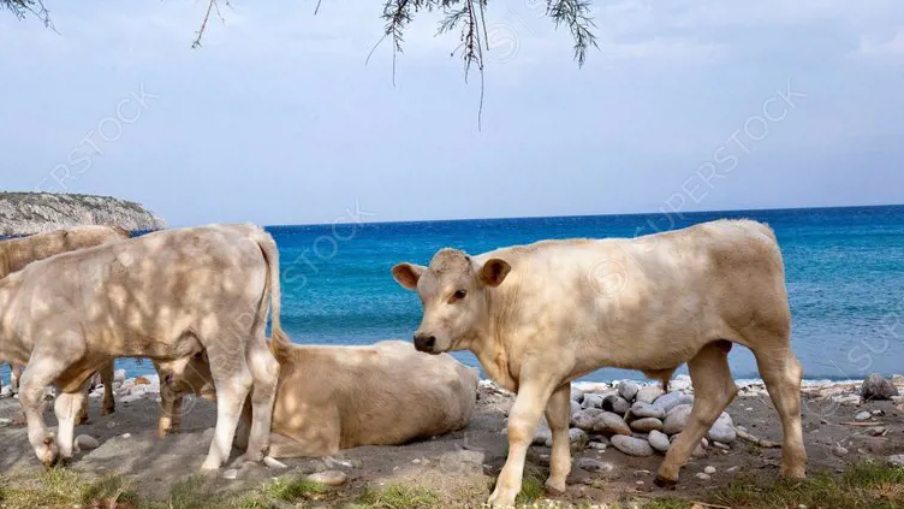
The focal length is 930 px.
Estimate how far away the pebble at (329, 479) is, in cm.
719.1
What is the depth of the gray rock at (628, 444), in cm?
818.8
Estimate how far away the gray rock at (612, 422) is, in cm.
868.0
